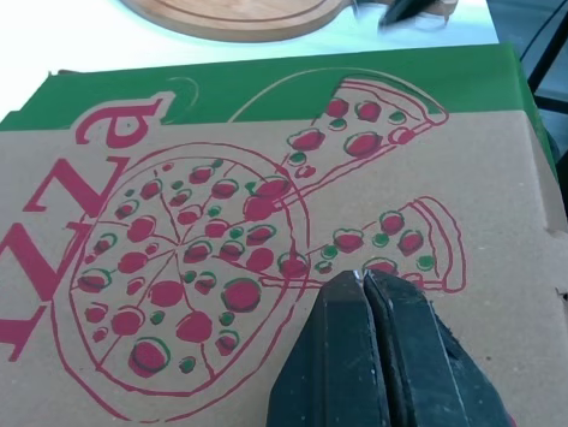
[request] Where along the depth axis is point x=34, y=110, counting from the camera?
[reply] 20.6 centimeters
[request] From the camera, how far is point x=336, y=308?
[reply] 7.4 centimeters
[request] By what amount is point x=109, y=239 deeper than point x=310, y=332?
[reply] 7.2 centimeters
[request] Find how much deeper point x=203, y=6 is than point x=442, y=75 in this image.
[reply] 21.4 centimeters
